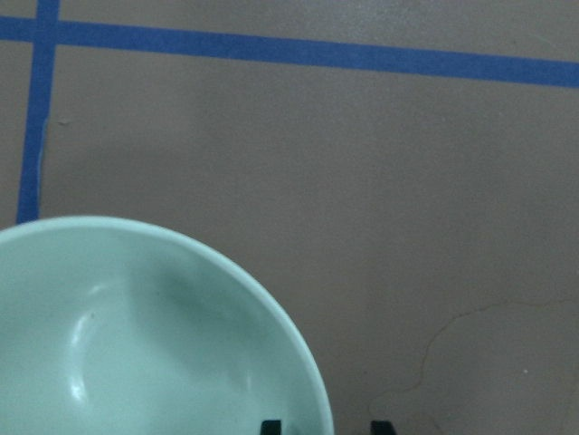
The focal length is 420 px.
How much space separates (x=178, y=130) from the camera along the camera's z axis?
0.574 feet

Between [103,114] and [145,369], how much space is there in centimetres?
10.8

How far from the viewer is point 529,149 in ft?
0.549

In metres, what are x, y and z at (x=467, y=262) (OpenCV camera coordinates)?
(0.072, 0.019, 0.170)

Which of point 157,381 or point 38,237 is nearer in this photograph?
point 38,237

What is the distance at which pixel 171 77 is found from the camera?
0.174 metres

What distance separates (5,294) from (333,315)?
0.410 ft

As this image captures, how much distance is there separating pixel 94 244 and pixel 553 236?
181 millimetres

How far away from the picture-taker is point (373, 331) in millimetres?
173

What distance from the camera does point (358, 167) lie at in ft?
0.562

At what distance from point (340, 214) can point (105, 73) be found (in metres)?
0.115

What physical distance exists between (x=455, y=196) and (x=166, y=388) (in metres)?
0.143

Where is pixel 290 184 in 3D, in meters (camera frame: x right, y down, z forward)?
(0.000, -0.013, 0.173)

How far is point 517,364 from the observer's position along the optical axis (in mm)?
170

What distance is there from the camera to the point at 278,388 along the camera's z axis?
172 millimetres

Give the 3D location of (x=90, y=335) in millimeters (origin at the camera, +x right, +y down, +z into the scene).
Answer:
(-82, 49, 171)

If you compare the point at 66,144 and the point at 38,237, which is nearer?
the point at 38,237

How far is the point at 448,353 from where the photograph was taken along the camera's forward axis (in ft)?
0.561

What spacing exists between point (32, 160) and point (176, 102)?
68 mm

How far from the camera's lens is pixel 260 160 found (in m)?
0.173
